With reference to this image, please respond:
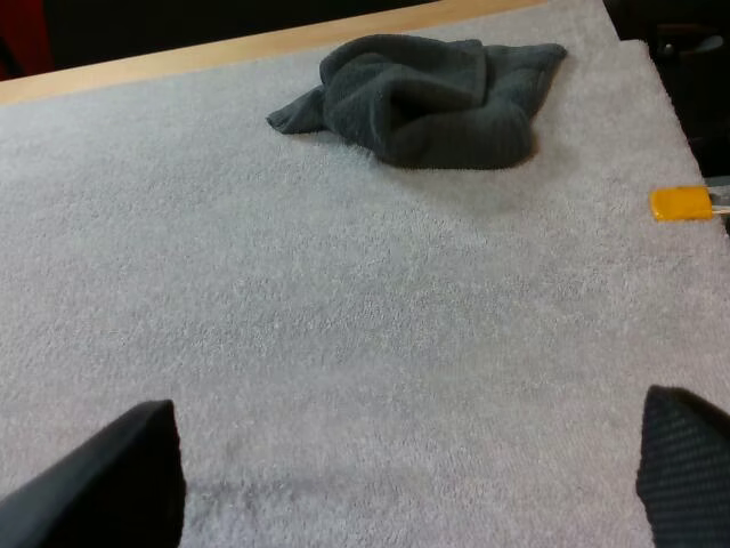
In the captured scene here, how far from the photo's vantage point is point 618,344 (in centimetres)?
39.4

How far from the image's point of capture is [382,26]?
0.70m

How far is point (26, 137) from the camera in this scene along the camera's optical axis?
0.68m

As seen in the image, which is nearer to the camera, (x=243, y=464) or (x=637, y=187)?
(x=243, y=464)

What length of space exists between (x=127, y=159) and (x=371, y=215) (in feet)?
0.83

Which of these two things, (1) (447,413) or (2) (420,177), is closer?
(1) (447,413)

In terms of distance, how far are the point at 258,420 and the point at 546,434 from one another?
162mm

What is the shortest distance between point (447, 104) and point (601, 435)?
0.27 meters

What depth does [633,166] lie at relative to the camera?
19.60 inches

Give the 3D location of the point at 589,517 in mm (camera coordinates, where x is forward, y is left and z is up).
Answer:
(330, -102, -110)

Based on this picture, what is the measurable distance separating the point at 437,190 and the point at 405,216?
35 millimetres

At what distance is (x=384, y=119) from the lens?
0.50 metres

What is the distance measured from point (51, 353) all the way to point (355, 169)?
258 mm

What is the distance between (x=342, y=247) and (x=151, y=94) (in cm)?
32.5

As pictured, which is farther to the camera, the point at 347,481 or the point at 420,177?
the point at 420,177

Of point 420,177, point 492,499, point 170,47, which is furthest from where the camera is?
point 170,47

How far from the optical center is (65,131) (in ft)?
2.21

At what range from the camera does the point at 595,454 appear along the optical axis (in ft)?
1.15

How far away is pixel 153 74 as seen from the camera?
0.72 m

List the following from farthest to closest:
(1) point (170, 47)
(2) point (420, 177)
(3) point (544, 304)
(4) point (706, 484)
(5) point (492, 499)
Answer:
(1) point (170, 47) → (2) point (420, 177) → (3) point (544, 304) → (5) point (492, 499) → (4) point (706, 484)

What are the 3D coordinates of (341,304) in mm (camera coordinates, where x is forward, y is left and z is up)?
(455, 21, -13)

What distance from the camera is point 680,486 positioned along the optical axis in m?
0.10

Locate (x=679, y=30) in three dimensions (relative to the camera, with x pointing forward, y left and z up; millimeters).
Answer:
(632, -276, 230)
